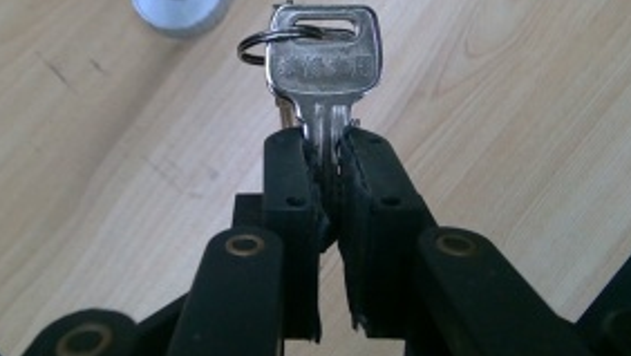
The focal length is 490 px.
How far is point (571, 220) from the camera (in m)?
0.254
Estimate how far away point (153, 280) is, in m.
0.280
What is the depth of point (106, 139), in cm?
29.3
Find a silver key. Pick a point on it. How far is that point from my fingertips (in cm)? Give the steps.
Where the fingertips would meet: pixel (314, 173), depth ≈ 11.4 cm
Silver key: pixel (323, 70), depth ≈ 9.9 cm
Forward = object depth - fingertip depth = 9.9 - 11.4 = -1.5 cm
Right of the fingertips ≈ 0.1 cm
Down from the fingertips ≈ -2.2 cm
Straight-line distance = √(forward² + right² + down²) = √((-1.5)² + 0.1² + (-2.2)²) = 2.7 cm
